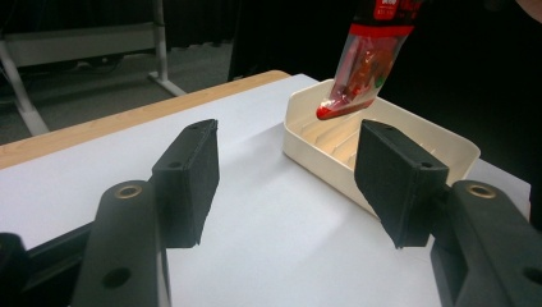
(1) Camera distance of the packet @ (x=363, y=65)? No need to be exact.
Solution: 11in
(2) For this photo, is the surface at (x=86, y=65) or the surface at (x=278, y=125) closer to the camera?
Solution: the surface at (x=278, y=125)
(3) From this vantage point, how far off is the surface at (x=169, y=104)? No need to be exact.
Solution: 21in
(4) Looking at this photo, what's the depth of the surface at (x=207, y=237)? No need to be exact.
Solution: 12in
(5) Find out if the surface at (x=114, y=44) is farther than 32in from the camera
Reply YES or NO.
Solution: YES
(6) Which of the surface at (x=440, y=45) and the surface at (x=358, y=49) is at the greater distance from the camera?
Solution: the surface at (x=440, y=45)
